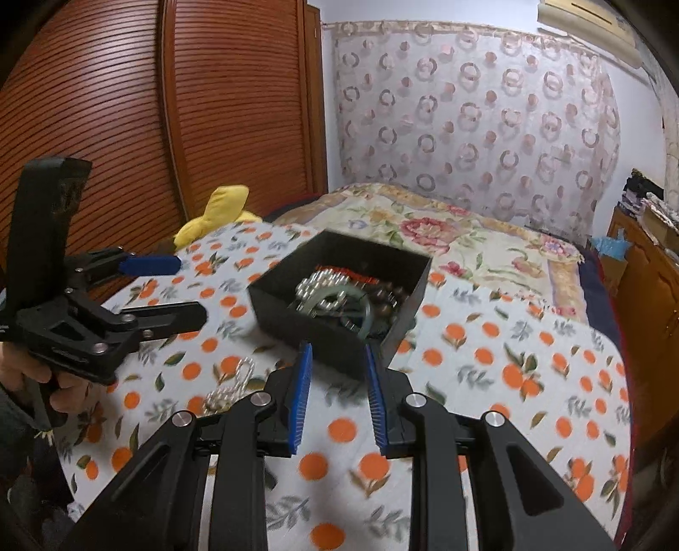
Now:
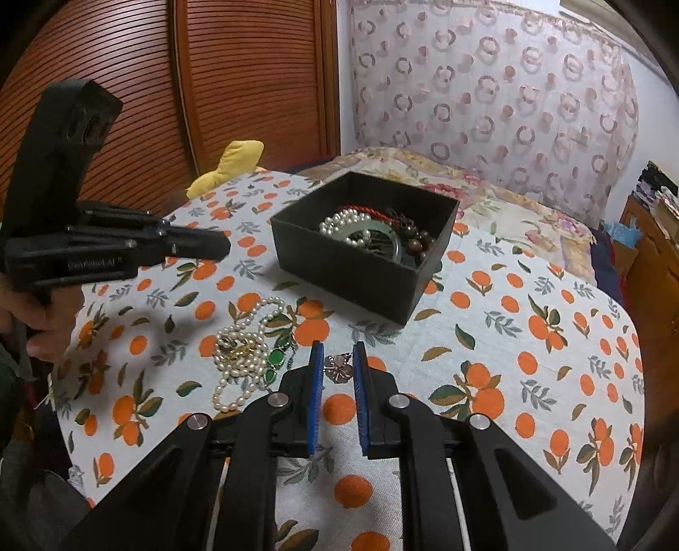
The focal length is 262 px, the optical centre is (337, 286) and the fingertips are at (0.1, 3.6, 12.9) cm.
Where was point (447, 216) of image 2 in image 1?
[420, 273]
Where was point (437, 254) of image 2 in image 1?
[410, 312]
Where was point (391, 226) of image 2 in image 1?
[363, 289]
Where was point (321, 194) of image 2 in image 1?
[296, 257]
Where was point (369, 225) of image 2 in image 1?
[342, 289]
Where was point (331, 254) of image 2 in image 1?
[303, 325]
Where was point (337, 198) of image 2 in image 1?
[313, 258]
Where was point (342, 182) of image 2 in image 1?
[318, 243]
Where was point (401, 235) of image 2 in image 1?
[372, 299]
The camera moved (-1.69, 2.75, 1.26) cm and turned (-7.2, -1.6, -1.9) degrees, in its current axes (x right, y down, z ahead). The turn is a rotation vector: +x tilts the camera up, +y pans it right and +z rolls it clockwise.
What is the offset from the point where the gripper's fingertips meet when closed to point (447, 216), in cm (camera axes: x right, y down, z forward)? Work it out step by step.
Same point in image 1: (420, 273)
Lens distortion: too large to triangulate
Depth by eye ≈ 23.7 cm
Right of the camera ≈ 10.9 cm
Down from the camera ≈ -6.9 cm
From the fingertips = (right, down, depth) - fingertips = (10.9, -6.9, 23.7) - (0.1, 3.6, 12.9) = (10.8, -10.5, 10.8) cm
If I closed now, would that point be between the fingertips? no
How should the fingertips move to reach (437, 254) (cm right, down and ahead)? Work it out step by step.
Same point in image 1: (410, 312)
Lens distortion: too large to triangulate
Depth by eye ≈ 20.3 cm
Right of the camera ≈ 8.2 cm
Down from the camera ≈ -2.6 cm
From the fingertips = (right, down, depth) - fingertips = (8.2, -2.6, 20.3) - (0.1, 3.6, 12.9) = (8.1, -6.2, 7.4) cm
If I closed now, would that point be between the fingertips? no
